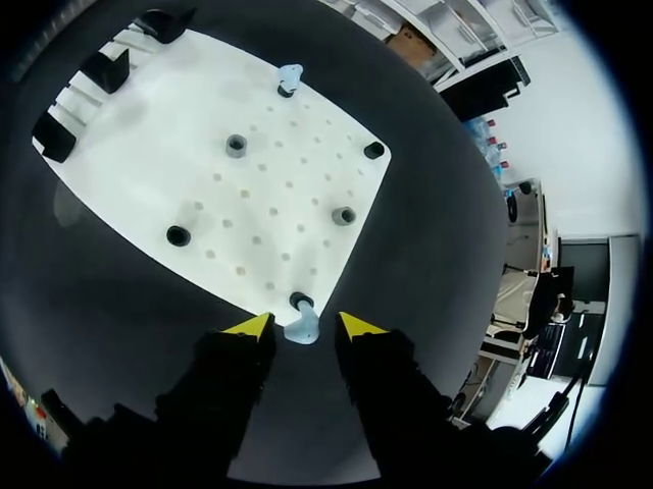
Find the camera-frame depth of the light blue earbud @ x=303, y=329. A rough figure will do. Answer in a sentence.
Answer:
The estimated depth of the light blue earbud @ x=303, y=329 from the camera is 4 inches.
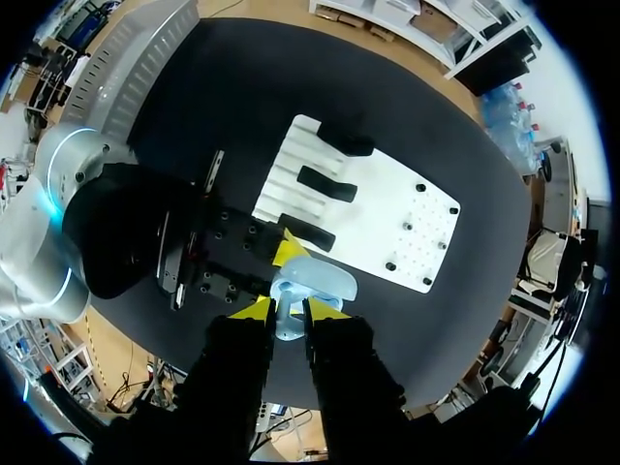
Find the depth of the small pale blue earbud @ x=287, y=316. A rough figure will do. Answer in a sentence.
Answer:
The estimated depth of the small pale blue earbud @ x=287, y=316 from the camera is 4 inches.
